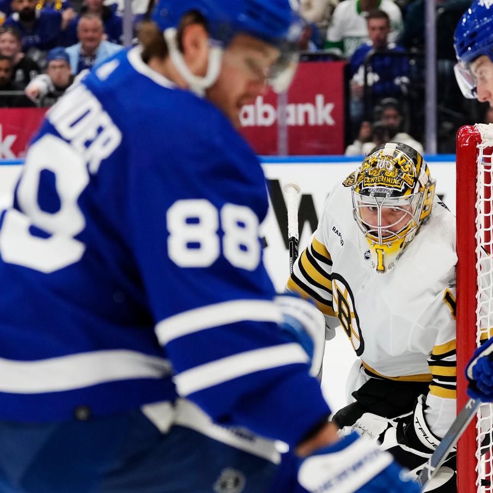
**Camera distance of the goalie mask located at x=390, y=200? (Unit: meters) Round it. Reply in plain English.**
The camera sees the goalie mask located at x=390, y=200 at a depth of 3.40 m.

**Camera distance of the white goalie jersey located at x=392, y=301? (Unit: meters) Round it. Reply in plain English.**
The camera sees the white goalie jersey located at x=392, y=301 at a depth of 3.44 m.

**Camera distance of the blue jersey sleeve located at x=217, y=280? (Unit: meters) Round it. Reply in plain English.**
The camera sees the blue jersey sleeve located at x=217, y=280 at a depth of 2.10 m.

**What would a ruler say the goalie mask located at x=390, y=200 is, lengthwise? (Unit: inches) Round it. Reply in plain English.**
The maximum extent of the goalie mask located at x=390, y=200 is roughly 12 in.

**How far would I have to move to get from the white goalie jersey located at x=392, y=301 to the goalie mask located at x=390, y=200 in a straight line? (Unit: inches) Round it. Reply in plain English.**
The direct distance between the white goalie jersey located at x=392, y=301 and the goalie mask located at x=390, y=200 works out to 9 in.

